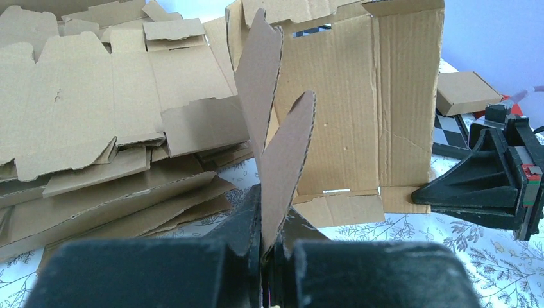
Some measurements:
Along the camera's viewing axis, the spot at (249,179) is 35.9 cm out.
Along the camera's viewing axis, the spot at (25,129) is 28.4 cm out.
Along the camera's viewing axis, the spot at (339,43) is 21.5 cm out.
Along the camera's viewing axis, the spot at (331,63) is 22.5 cm out.
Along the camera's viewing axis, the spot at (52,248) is 25.0 cm out.
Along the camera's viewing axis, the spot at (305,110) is 9.3 cm out.
